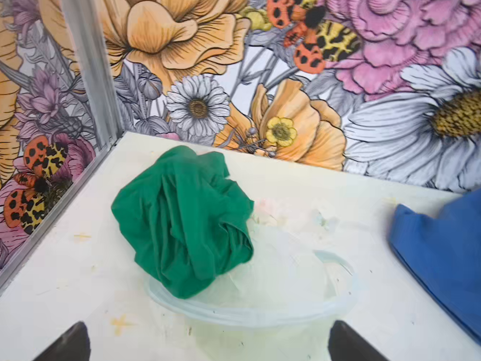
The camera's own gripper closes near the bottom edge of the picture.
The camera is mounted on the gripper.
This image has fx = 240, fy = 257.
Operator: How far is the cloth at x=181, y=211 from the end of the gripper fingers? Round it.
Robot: About 19 centimetres.
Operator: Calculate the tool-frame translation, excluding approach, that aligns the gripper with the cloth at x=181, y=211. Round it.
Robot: Left 3 centimetres / down 5 centimetres.
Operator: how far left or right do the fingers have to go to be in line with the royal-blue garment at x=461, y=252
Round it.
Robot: Right 34 centimetres.
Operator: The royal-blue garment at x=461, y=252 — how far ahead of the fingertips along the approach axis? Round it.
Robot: About 20 centimetres.
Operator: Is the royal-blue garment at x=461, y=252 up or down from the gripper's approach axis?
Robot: Down.
